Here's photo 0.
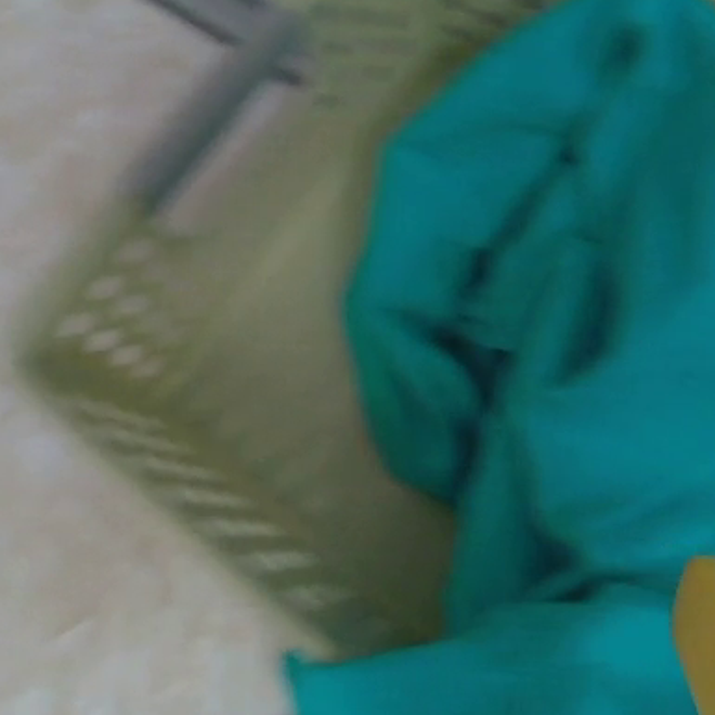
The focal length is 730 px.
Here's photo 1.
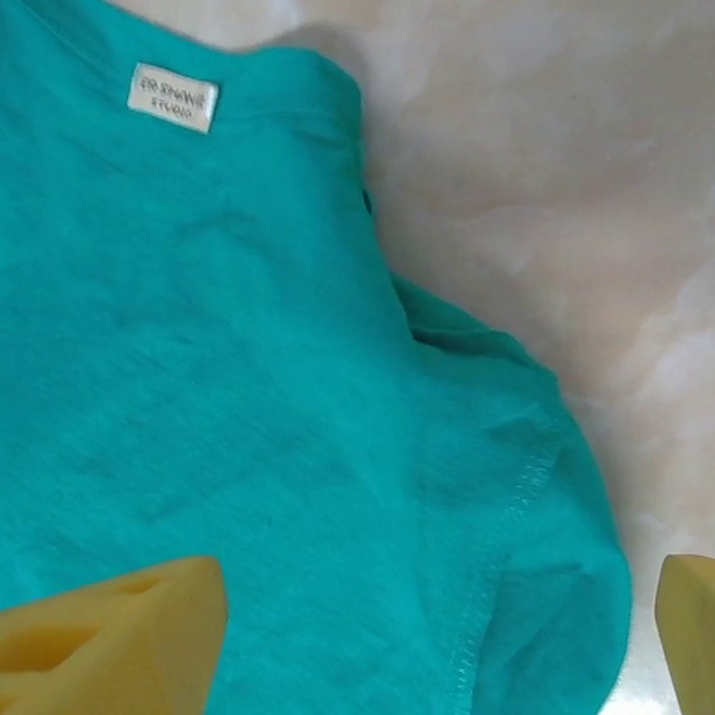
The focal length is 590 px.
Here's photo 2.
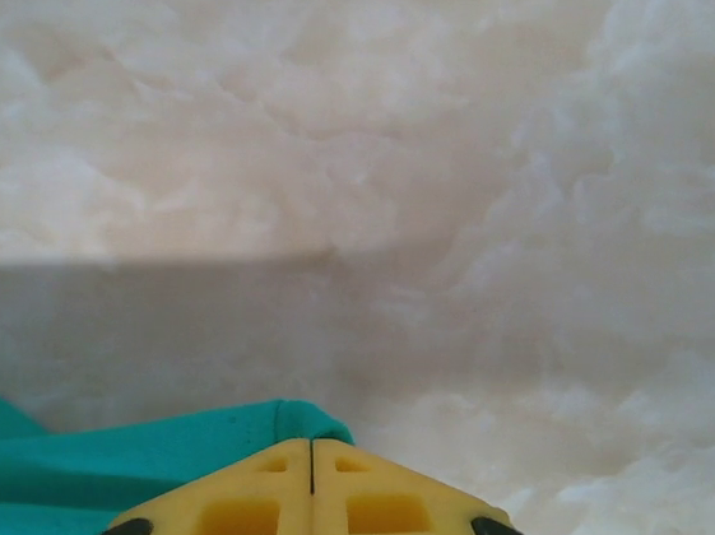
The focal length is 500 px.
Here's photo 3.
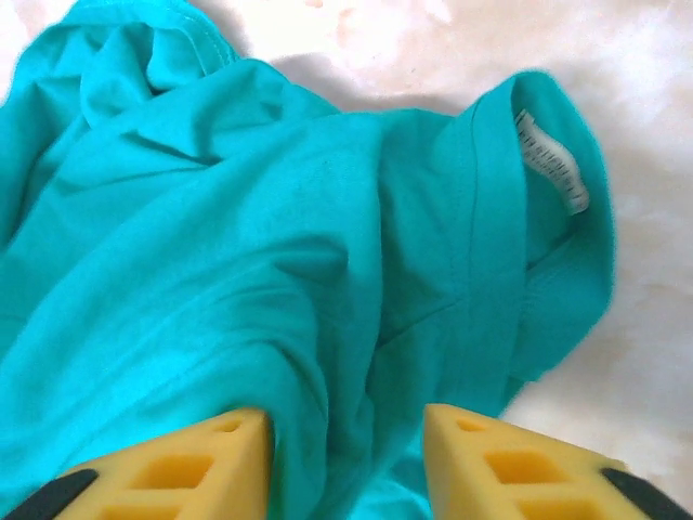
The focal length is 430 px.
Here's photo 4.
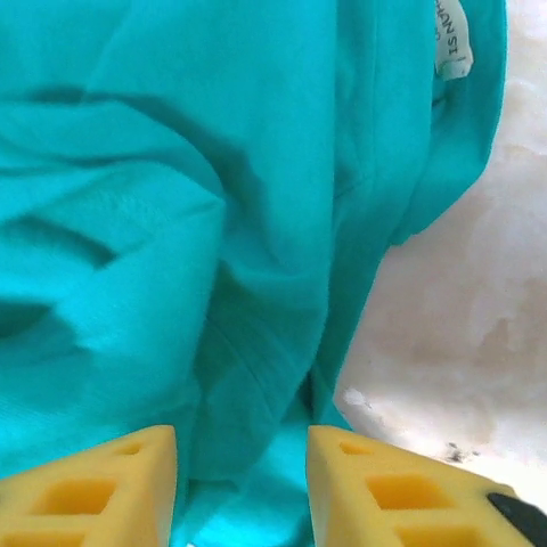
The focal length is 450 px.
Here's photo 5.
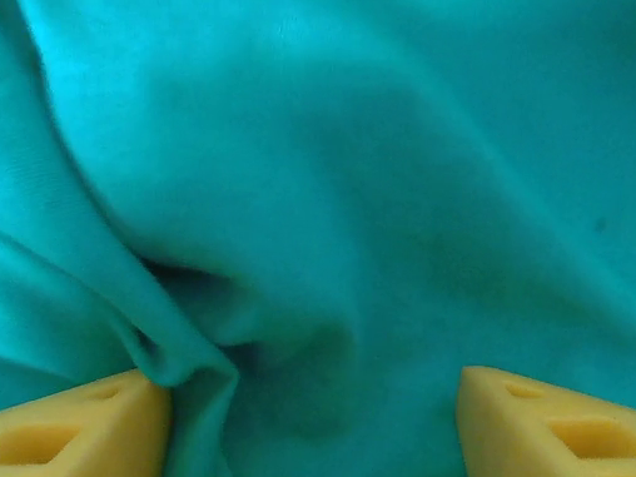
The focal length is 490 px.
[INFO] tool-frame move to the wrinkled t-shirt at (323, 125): 0.2 cm right, 4.7 cm up, 1.7 cm forward
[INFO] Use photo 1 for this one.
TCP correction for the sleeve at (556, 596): 3.4 cm right, 6.2 cm down
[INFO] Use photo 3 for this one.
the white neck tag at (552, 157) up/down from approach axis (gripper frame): 4.2 cm up
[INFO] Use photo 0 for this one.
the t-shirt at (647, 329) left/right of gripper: right
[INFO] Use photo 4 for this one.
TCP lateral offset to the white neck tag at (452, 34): 7.1 cm right
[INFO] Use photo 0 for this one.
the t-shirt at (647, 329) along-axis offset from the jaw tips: 8.1 cm
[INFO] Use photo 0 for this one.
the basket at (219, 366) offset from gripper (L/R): 3.6 cm left
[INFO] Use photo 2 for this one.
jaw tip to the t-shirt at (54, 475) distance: 10.5 cm
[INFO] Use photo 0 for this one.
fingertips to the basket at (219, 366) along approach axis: 18.1 cm
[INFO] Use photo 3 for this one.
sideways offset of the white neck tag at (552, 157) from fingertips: 7.2 cm right
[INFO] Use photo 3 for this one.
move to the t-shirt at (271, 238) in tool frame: 2.5 cm left, 1.9 cm up, 6.2 cm forward
